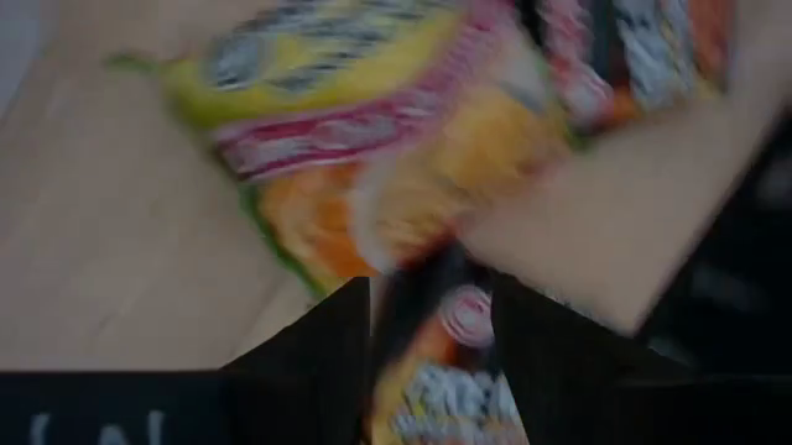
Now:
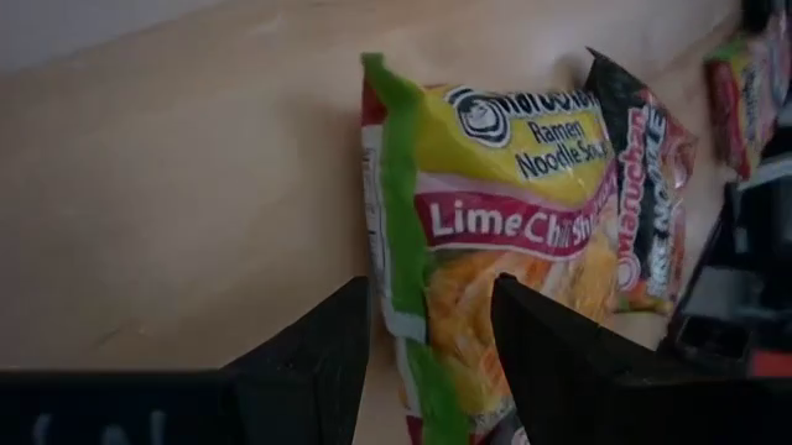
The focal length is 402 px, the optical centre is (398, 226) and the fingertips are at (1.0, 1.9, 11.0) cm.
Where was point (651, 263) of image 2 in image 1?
[632, 67]
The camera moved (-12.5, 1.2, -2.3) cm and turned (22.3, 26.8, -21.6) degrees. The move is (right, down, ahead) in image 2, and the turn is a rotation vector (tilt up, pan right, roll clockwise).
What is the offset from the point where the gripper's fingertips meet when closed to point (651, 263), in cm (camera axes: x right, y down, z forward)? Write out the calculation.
Same point in image 1: (632, 67)
Lens distortion: small
Corrected for the turn = (632, 67) rotated by (-22.3, -26.8, 21.6) degrees = (426, 287)
Shift in x = 426 − 651 = -225 px
Pixels from centre = 426 − 398 = 28 px
Depth = (focal length × move right − pixels from centre × move ahead) ÷ shift = (402 × (-12.5) − 28 × (-2.3)) ÷ (-225) = (-5025 − (-64.4)) ÷ (-225) = -4960.6 ÷ (-225) = 22.0 cm
Right of the camera ≈ 14.0 cm
Down from the camera ≈ 2.0 cm
From the fingertips = (right, down, depth) − fingertips = (14.0, 2.0, 22.0) − (1.0, 1.9, 11.0) = (13.0, 0.1, 11.0) cm
Between the fingers? no
